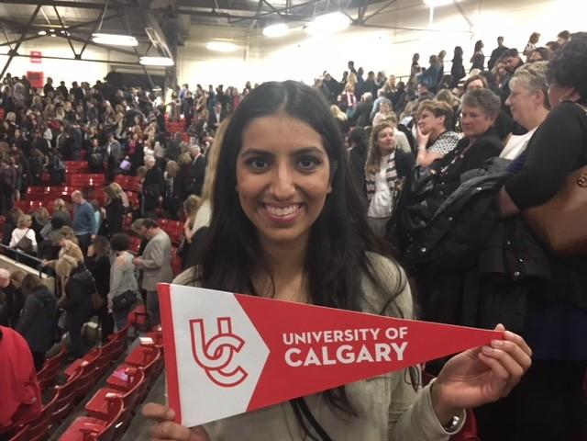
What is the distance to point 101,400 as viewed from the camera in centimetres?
411

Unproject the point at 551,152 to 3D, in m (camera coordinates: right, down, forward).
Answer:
(0.80, -0.21, 1.64)

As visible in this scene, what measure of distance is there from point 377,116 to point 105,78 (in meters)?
16.3

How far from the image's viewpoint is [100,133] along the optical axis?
13.6m

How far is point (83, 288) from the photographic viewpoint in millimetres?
6004

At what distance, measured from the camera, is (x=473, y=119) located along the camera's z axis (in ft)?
8.56

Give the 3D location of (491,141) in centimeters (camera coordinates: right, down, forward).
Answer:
(94, -37, 250)

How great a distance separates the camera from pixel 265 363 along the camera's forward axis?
3.33ft

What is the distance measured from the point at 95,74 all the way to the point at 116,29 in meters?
3.62

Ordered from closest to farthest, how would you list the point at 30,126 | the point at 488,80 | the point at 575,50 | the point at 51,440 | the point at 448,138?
1. the point at 575,50
2. the point at 448,138
3. the point at 51,440
4. the point at 488,80
5. the point at 30,126

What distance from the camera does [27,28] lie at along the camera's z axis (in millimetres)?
16812

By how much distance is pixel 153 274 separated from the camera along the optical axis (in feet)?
20.4

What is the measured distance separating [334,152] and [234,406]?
571 mm

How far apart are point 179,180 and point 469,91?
22.2ft

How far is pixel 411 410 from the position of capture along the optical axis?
3.71 feet

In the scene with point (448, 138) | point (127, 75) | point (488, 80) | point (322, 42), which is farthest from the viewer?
point (127, 75)

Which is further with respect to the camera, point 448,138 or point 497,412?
point 448,138

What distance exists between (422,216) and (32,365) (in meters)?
3.04

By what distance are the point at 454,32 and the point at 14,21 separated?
16.6 meters

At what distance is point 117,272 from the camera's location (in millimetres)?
6145

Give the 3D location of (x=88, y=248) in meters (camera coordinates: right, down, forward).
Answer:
(-3.18, 0.43, 8.17)

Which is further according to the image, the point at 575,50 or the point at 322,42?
the point at 322,42

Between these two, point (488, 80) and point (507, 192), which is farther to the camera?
point (488, 80)
